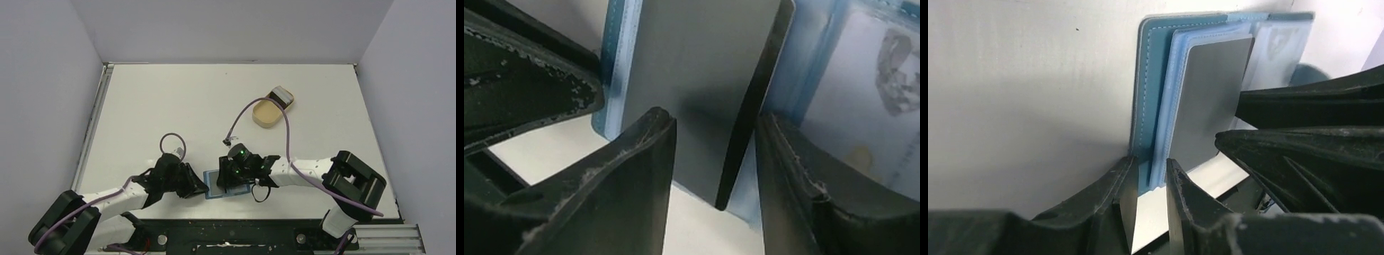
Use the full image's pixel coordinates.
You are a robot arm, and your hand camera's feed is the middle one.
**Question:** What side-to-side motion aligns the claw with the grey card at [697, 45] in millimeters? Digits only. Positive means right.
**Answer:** -6

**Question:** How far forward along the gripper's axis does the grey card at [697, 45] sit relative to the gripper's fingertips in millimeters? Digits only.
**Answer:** 22

